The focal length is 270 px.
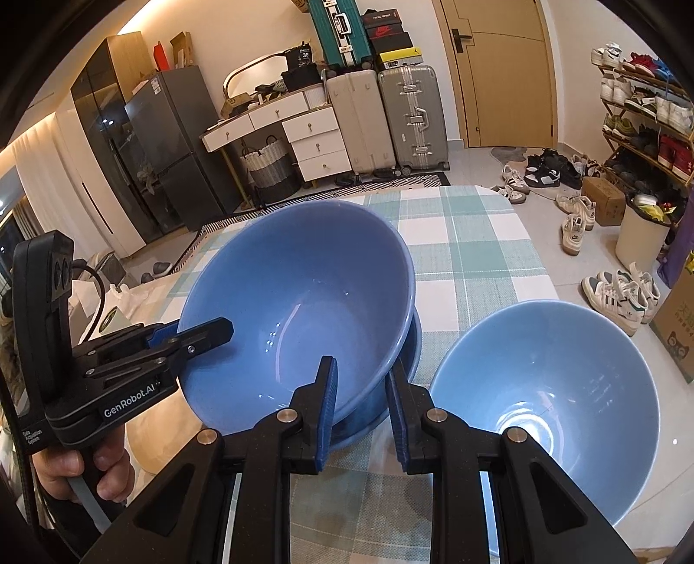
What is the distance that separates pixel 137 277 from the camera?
78.88 inches

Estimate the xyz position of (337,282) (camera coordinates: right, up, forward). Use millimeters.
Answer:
(-19, 14, 218)

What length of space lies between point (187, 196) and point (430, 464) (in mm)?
2655

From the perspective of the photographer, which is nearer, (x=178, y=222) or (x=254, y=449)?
(x=254, y=449)

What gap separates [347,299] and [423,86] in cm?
178.2

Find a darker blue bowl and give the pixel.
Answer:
(410, 347)

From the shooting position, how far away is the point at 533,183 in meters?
1.337

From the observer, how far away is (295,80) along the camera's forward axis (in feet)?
4.428

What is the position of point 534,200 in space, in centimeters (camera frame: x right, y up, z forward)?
(103.8, 59.4, 125.8)

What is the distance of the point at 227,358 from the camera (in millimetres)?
186

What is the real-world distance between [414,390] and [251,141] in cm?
243.6

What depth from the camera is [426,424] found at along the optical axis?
0.073m

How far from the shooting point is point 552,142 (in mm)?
1751

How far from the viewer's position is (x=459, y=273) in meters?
0.350

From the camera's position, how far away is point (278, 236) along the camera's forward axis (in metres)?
0.216

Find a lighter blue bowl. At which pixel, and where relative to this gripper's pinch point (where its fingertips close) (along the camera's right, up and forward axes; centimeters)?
[547,404], offset (17.2, -6.0, 5.8)

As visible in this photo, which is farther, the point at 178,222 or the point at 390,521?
the point at 178,222

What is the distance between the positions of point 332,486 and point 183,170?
2489 mm

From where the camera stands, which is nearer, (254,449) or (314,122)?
(254,449)
